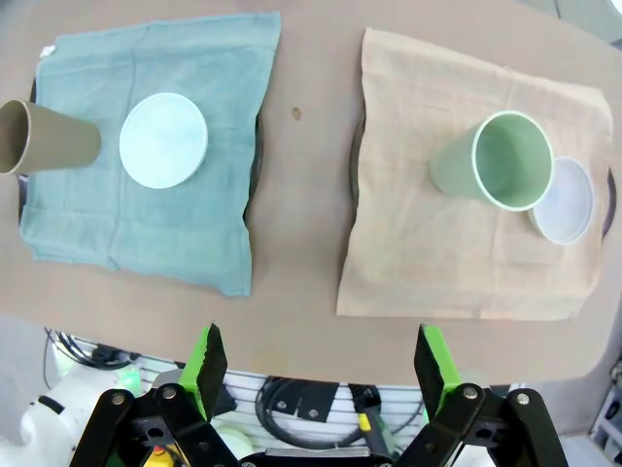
**Does the camera see pixel (309, 111) at a greater distance than pixel (465, 183)? Return a boolean.**
true

**Does the camera see pixel (561, 427) at a greater distance than pixel (99, 358)? Return a boolean.**
true

**Does the camera see pixel (152, 161) at a greater distance than pixel (105, 334)? Return a boolean.**
false

**how far pixel (152, 161) from pixel (561, 427)**
2.327 m

**Depth reading at pixel (331, 268)?**
0.452 m

**For the log: distance between pixel (105, 334) and pixel (331, 268)?**
0.369 m

